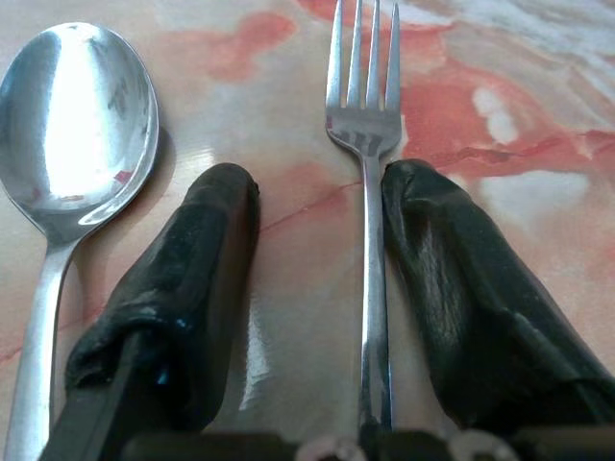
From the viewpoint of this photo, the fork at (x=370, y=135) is 12 centimetres away.
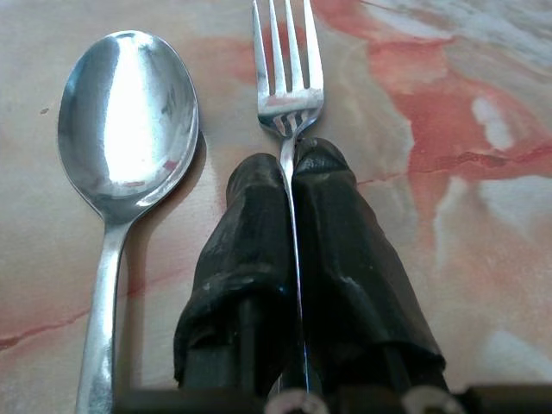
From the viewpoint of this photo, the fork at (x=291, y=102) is 13 centimetres away.
